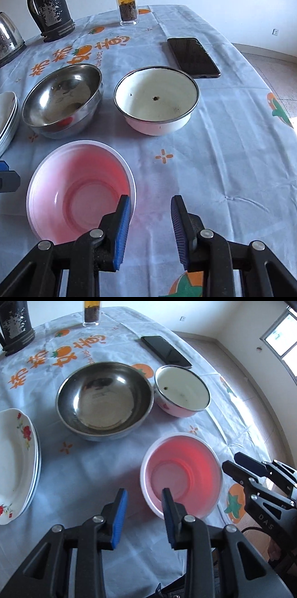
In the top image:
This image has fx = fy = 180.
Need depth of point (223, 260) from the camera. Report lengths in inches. The depth is 2.1 in.
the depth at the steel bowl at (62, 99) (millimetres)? Its depth is about 247 mm.
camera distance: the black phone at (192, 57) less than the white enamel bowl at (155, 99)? no
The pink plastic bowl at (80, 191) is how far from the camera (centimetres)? Its depth is about 19.3 cm.
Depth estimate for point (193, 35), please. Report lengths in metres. That's 0.381 m.
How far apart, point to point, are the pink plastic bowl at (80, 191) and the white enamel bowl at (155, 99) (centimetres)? Estimated: 17.0 cm.
